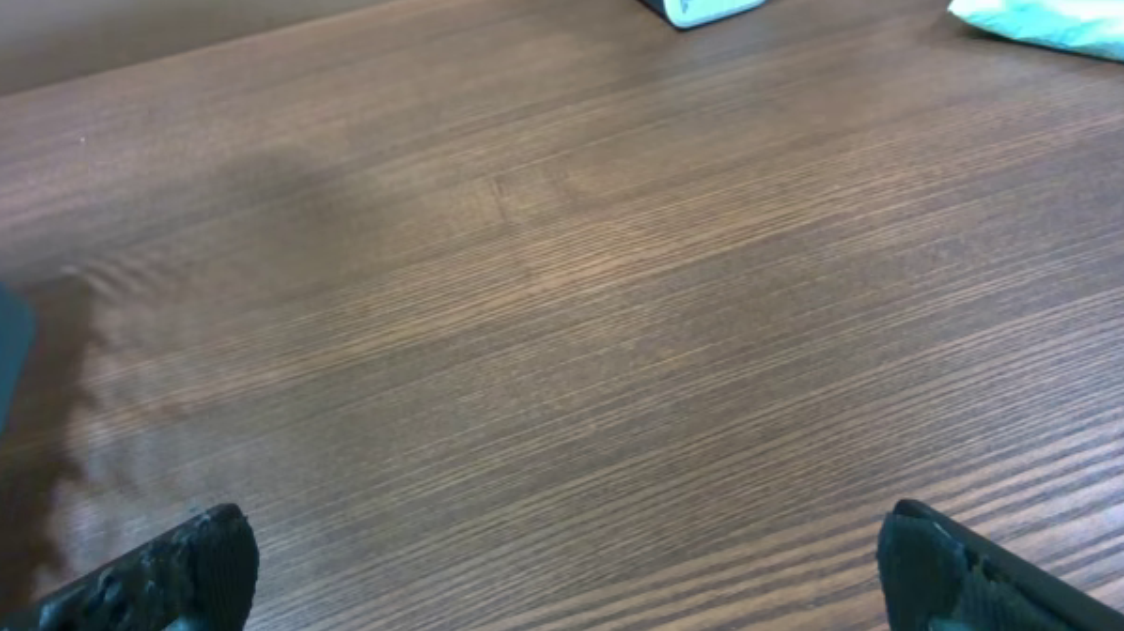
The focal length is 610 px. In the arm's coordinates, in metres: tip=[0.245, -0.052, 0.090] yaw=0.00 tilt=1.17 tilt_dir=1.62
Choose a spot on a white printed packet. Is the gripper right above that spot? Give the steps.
White printed packet: at (1092, 17)
Where the gripper would land: below the image
Offset right in the image ≈ 0.275 m
Offset up in the image ≈ 0.303 m
Image right, in the arm's axes = (cos(yaw), sin(yaw)) = (cos(0.00), sin(0.00)) = (1.000, 0.000)
Image up, in the arm's axes = (-sin(yaw), cos(yaw)) = (0.000, 1.000)
Move = offset right × image right + offset up × image up = 0.275 × (1.000, 0.000) + 0.303 × (0.000, 1.000) = (0.275, 0.303) m
New position = tip + move = (0.245, -0.052) + (0.275, 0.303) = (0.520, 0.251) m
Length of the move = √(0.275² + 0.303²) = 0.409 m
Lined up (within 0.02 m)? 0.409 ≥ 0.02, so no
